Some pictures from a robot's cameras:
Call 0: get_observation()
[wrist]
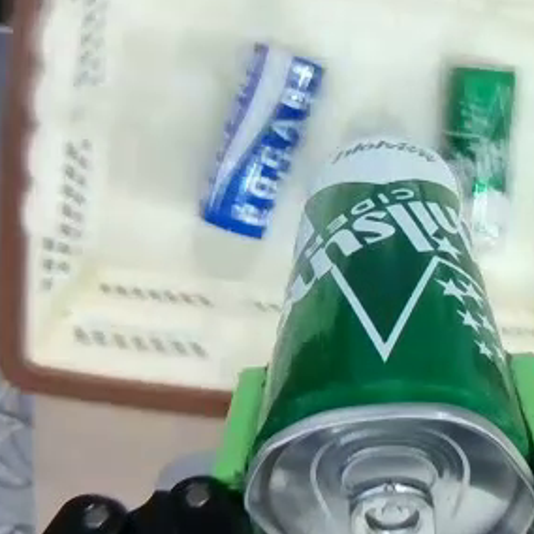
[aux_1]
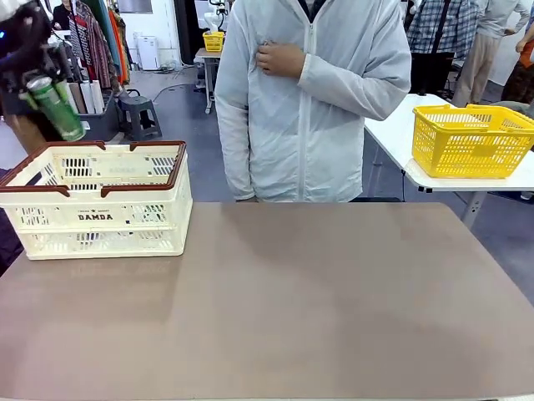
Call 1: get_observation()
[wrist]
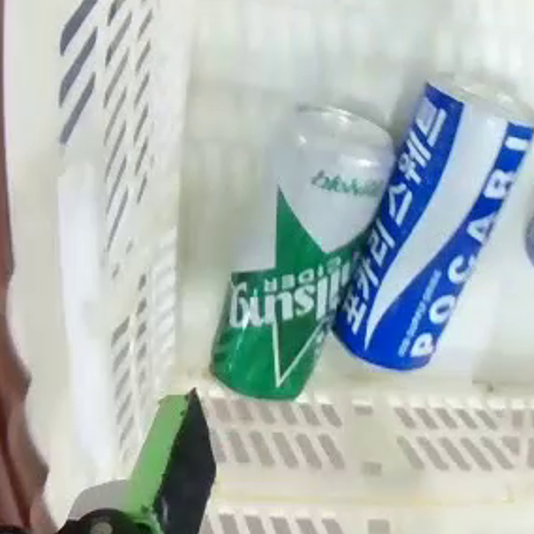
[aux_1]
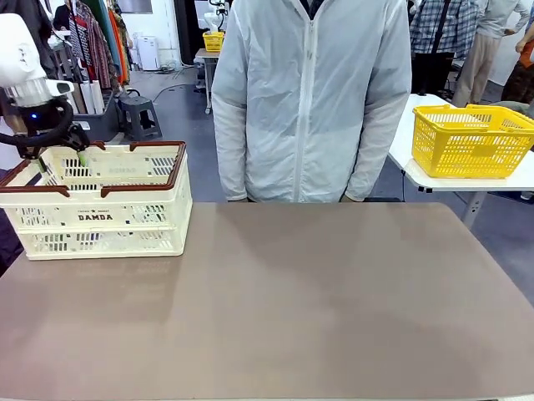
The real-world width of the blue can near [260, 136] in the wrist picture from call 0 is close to two inches.
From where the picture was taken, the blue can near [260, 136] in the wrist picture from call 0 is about seventeen inches away.
